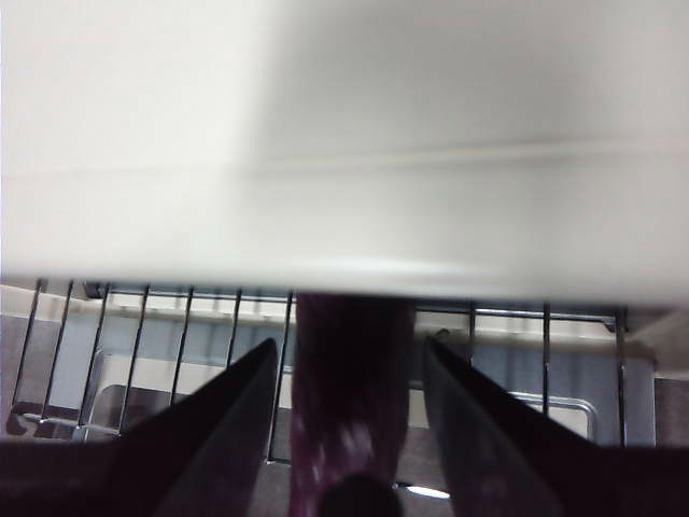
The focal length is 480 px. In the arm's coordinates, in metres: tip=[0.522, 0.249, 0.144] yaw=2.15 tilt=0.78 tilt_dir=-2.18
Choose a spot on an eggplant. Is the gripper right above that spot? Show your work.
Eggplant: pixel (350, 409)
Spot straight below the gripper: (352, 350)
Gap right in the picture ≈ -0.001 m
Gap up in the picture ≈ -0.016 m
Picture right, in the arm's axes = (cos(yaw), sin(yaw)) = (cos(2.15), sin(2.15)) = (-0.547, 0.837)
Picture up, in the arm's axes = (-sin(yaw), cos(yaw)) = (-0.837, -0.547)
Move = gap right × picture right + gap up × picture up = -0.001 × (-0.547, 0.837) + (-0.016) × (-0.837, -0.547) = (0.014, 0.008) m
New position = tip + move = (0.522, 0.249) + (0.014, 0.008) = (0.536, 0.257) m
Distance to move = √(0.014² + 0.008²) = 0.016 m
Lined up (within 0.02 m)? 0.016 < 0.02, so yes
